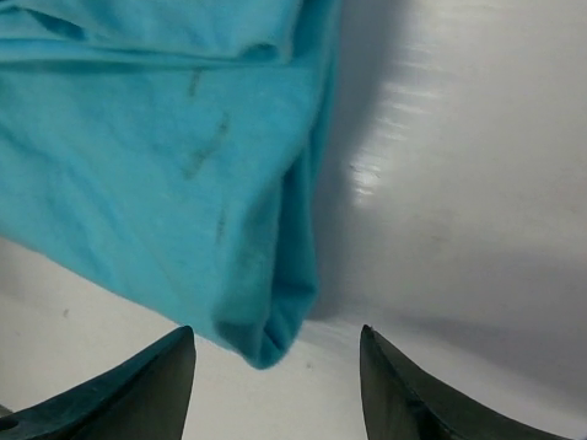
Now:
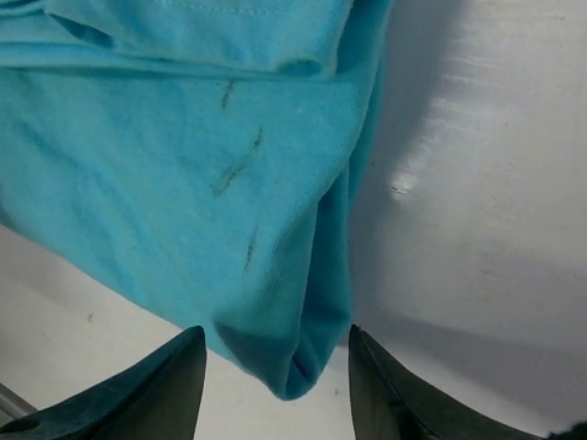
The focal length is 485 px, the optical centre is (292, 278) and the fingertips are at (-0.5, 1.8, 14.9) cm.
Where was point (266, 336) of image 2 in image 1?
[239, 308]
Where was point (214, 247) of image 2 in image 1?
[186, 226]
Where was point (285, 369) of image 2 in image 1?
[257, 338]
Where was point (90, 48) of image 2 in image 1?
[62, 42]
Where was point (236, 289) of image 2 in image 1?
[208, 263]
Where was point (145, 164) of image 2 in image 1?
[118, 153]
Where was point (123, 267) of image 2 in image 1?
[99, 257]
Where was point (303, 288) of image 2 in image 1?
[272, 259]
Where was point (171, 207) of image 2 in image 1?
[144, 192]
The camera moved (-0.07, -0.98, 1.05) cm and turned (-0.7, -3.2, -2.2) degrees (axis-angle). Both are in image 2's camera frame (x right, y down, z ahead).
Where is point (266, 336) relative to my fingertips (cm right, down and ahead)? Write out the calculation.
In image 1: (239, 308)
Lens distortion: small
Without the rotation = (239, 308) rotated by (0.7, 3.2, 2.2) degrees = (265, 300)
Shift in y = 300 - 336 = -36 px
Pixels from centre = 300 - 278 = 22 px
Depth = (focal length · move down - pixels from centre · move ahead) / shift = (485 · (-0.98) - 22 · 1.05) / (-36) = (-475.3 - 23.1) / (-36) = -498.4 / (-36) = 13.8 cm
Right of the camera = (x - centre x) · depth / focal length = (266 - 292) · 13.8 / 485 = -0.7 cm
Down from the camera = (y - centre y) · depth / focal length = (336 - 278) · 13.8 / 485 = 1.7 cm
From the fingertips = (right, down, depth) - fingertips = (-0.7, 1.7, 13.8) - (-0.5, 1.8, 14.9) = (-0.2, -0.1, -1.1) cm
Would the fingertips close on that exact spot? yes
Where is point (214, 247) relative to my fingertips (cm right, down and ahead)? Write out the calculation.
In image 1: (186, 226)
Lens distortion: small
Without the rotation = (186, 226) rotated by (0.7, 3.2, 2.2) degrees = (216, 217)
Shift in y = 217 - 247 = -30 px
Pixels from centre = 217 - 278 = -61 px
Depth = (focal length · move down - pixels from centre · move ahead) / shift = (485 · (-0.98) - (-61) · 1.05) / (-30) = (-475.3 - (-64.05)) / (-30) = -411.25 / (-30) = 13.7 cm
Right of the camera = (x - centre x) · depth / focal length = (214 - 292) · 13.7 / 485 = -2.2 cm
Down from the camera = (y - centre y) · depth / focal length = (247 - 278) · 13.7 / 485 = -0.9 cm
From the fingertips = (right, down, depth) - fingertips = (-2.2, -0.9, 13.7) - (-0.5, 1.8, 14.9) = (-1.7, -2.7, -1.2) cm
Would the fingertips close on that exact spot? no
